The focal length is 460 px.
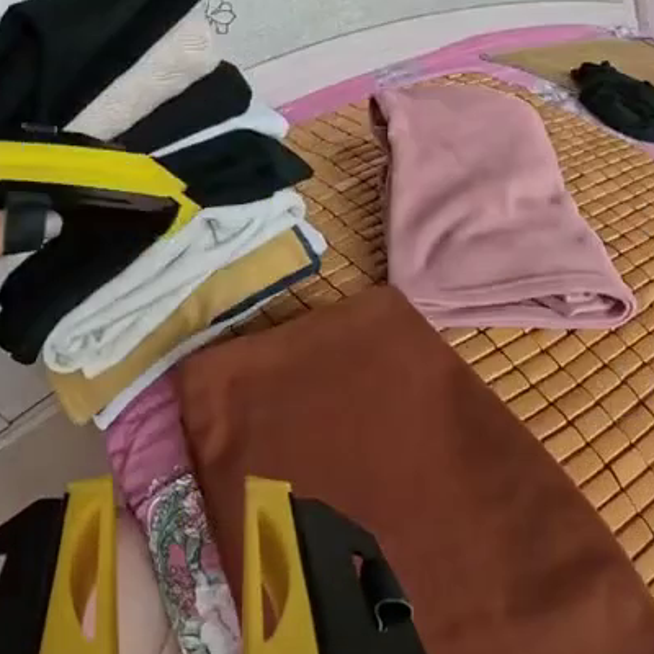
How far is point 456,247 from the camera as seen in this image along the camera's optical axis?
0.450 m

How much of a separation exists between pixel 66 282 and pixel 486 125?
465 millimetres

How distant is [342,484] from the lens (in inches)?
11.85

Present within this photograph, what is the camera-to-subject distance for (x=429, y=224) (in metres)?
0.464

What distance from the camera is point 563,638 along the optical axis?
0.229 m

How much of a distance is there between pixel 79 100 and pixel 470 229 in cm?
34.8

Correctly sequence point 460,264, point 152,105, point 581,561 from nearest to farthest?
point 581,561 → point 152,105 → point 460,264

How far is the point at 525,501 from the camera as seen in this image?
0.286 meters

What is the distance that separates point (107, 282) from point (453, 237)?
31.7 centimetres

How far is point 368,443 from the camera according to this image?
0.319 metres

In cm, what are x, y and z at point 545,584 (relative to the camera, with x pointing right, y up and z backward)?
(14.8, -14.4, -25.0)

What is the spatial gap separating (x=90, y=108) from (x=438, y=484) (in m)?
0.357

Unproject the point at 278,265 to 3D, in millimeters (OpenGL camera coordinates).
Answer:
(-42, 56, -426)

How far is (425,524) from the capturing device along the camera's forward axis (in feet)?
0.923

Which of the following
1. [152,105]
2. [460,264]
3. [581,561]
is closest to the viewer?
[581,561]

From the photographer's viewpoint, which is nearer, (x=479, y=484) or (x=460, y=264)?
(x=479, y=484)

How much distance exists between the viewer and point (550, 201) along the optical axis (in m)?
0.464

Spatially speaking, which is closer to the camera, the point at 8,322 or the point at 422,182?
the point at 8,322

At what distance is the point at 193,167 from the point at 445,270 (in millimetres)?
239

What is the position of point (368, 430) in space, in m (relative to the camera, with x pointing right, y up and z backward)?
(0.031, -0.071, -0.325)

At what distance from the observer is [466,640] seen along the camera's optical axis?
234mm

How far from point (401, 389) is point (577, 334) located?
20.2 cm

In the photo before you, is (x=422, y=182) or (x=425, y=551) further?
(x=422, y=182)
